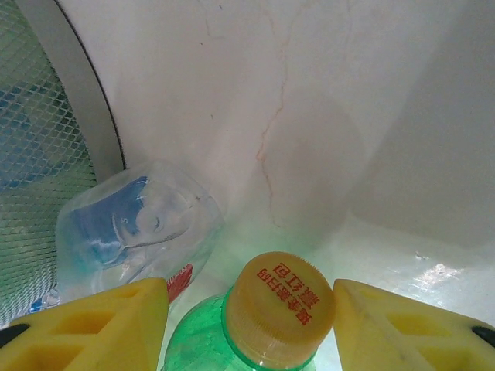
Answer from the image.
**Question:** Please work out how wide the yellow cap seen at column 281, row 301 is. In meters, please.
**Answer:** 0.028

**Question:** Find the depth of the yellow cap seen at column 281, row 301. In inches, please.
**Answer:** 3.3

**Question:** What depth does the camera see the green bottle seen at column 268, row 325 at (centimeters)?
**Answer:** 7.9

